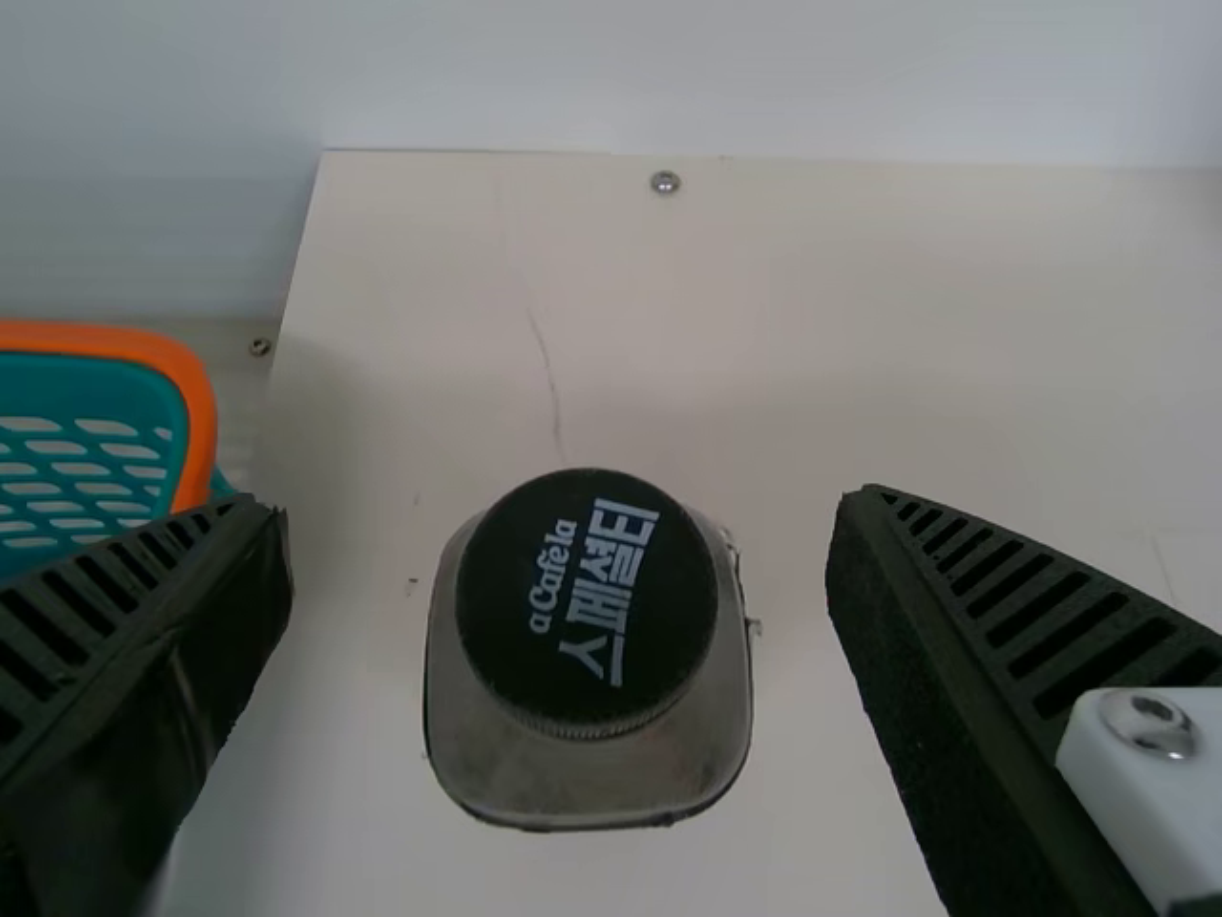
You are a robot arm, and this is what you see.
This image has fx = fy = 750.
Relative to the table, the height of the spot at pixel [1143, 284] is 0cm.
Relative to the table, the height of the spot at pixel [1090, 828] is 21cm.
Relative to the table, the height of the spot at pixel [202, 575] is 18cm.
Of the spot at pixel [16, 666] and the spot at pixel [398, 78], the spot at pixel [16, 666] is higher.
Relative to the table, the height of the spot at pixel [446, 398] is 0cm.
